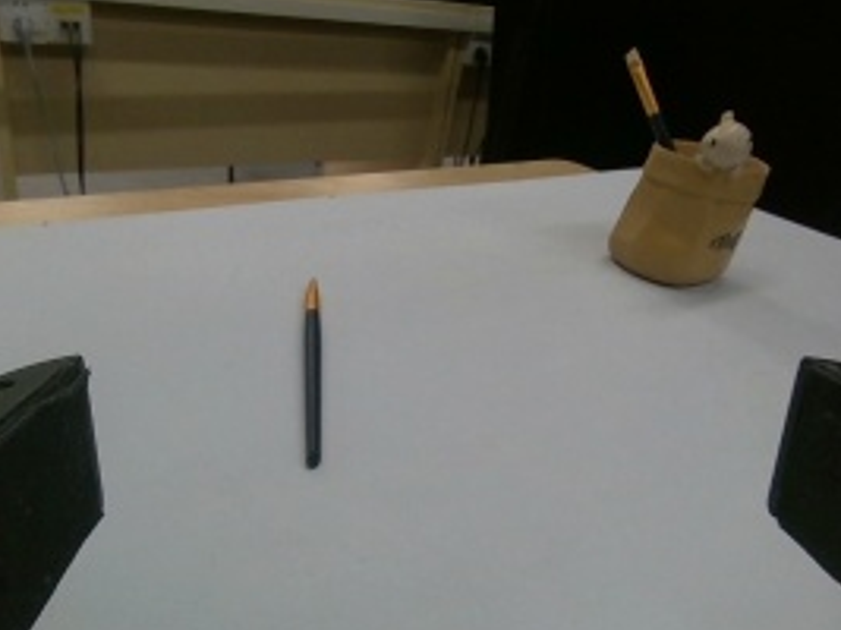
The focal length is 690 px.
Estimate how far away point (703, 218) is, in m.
0.418
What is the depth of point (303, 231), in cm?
44.2
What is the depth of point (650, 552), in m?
0.233
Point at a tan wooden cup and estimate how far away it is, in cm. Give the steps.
Position in the image: (678, 225)
Edges: (655, 282), (705, 170)
Span in the image = sqrt((705 - 655)**2 + (282 - 170)**2) = 123 px
Physical span ~ 7.2 cm
Distance from the camera = focal length * physical span / span in the image = 690 * 7.2 / 123 = 40.4 cm
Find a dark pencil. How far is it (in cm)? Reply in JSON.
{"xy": [313, 291], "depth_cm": 35.1}
